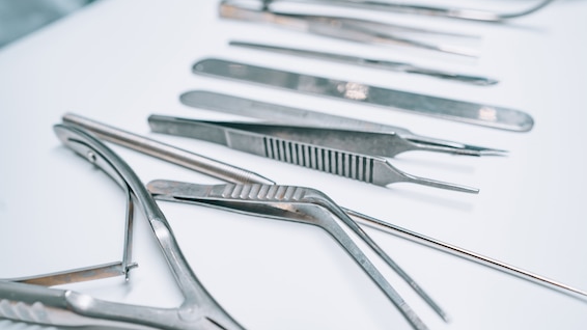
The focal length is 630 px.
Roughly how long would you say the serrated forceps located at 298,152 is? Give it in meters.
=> My estimate is 0.135 m.
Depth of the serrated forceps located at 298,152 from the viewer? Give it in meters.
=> Looks like 0.254 m.
